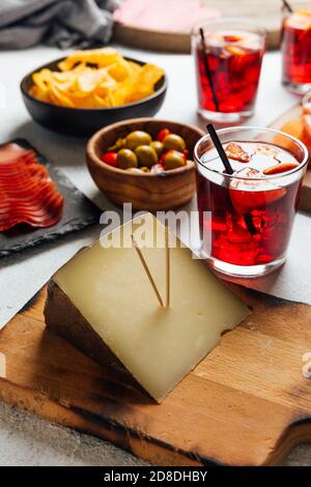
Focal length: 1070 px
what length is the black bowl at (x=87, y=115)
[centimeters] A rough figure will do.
14 centimeters.
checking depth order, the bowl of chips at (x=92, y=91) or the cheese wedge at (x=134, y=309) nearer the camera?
The cheese wedge.
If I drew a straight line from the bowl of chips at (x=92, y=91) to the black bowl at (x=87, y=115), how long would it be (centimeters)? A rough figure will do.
3 centimeters.
